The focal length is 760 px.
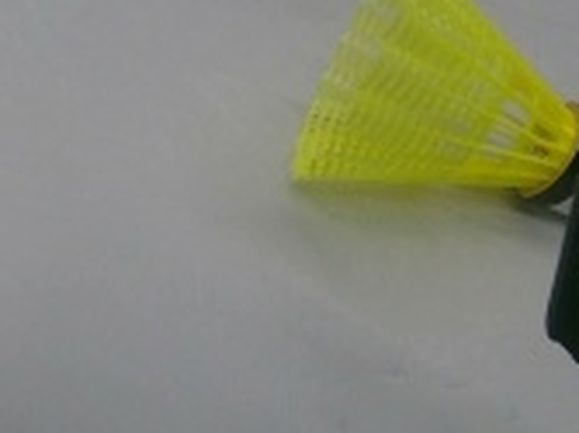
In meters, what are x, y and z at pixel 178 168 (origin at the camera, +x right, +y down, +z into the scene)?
(-0.030, -0.013, 0.205)

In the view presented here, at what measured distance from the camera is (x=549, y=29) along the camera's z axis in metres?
0.294

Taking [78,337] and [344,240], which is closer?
[78,337]

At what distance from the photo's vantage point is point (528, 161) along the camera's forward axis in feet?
0.639

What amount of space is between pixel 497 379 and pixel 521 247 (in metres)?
0.044

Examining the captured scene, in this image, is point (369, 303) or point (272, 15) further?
point (272, 15)

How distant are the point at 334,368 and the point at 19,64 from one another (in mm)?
140

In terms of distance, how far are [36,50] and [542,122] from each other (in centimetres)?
15.1

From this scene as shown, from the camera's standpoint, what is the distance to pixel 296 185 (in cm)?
20.8

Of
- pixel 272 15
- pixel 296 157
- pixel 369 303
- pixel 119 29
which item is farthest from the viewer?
pixel 272 15

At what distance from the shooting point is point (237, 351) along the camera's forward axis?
0.540 feet

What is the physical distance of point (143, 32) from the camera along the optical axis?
254 mm

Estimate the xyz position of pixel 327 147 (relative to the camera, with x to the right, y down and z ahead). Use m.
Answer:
(0.008, -0.017, 0.188)

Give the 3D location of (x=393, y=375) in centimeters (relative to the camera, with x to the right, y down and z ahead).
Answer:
(2.0, 3.3, 16.8)

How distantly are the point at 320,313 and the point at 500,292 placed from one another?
4.4 centimetres

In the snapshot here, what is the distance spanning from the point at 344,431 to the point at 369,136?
66mm

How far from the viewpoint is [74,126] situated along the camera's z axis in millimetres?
211

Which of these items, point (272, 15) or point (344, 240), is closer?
point (344, 240)

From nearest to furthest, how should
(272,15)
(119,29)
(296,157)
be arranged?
(296,157) → (119,29) → (272,15)

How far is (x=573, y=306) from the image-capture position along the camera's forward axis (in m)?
0.097

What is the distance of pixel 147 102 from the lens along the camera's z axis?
0.225 metres

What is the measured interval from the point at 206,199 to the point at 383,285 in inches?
1.91

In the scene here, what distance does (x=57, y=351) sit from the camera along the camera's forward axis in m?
0.155
